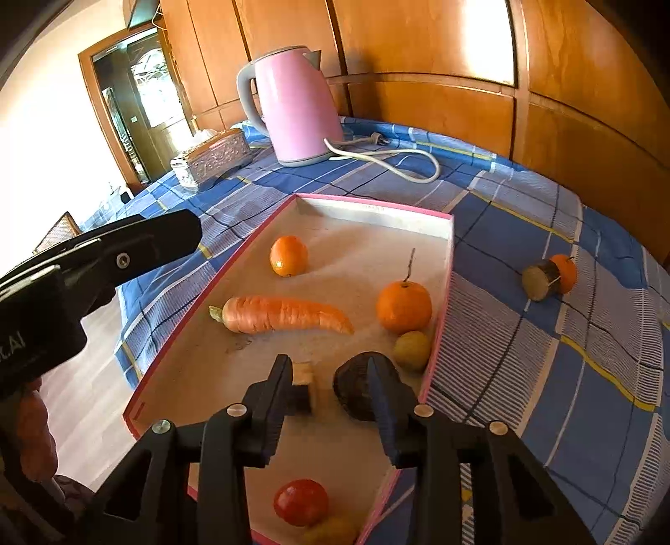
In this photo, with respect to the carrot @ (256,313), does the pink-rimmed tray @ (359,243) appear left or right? Right.
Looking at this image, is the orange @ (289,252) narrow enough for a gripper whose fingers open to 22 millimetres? No.
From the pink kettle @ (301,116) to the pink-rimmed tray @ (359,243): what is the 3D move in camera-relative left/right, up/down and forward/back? Right by 82 millimetres; down by 265 millimetres; back by 119 millimetres.
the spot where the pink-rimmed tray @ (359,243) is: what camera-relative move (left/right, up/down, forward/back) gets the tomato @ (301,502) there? Right by 46 millimetres; up by 163 millimetres; forward by 160 millimetres.
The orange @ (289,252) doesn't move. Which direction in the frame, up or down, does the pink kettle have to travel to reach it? Down.
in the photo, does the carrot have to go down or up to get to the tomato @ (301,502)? Down.
